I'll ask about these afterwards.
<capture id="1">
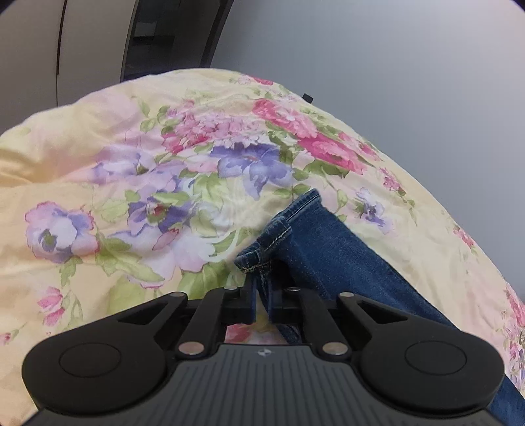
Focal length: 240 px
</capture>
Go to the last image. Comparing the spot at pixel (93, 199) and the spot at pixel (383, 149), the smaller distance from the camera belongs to the spot at pixel (93, 199).
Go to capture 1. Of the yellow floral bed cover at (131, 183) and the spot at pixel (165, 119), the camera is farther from the spot at pixel (165, 119).
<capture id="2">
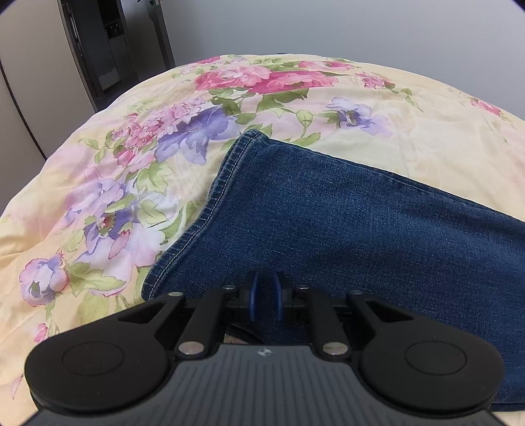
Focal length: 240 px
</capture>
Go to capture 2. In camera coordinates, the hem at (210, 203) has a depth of 192 mm.
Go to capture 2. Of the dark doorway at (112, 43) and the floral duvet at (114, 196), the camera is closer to the floral duvet.
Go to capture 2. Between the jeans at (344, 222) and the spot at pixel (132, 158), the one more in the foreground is the jeans at (344, 222).
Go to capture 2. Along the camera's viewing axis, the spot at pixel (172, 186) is 216 mm out.
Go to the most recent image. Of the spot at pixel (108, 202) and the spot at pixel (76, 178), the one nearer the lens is the spot at pixel (108, 202).
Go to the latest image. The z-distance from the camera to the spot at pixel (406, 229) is 163 mm.
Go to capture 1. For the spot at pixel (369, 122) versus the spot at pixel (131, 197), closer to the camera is the spot at pixel (131, 197).
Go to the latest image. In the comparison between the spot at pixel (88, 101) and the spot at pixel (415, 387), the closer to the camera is the spot at pixel (415, 387).
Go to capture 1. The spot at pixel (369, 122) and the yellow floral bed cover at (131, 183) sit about 1736 mm from each other.
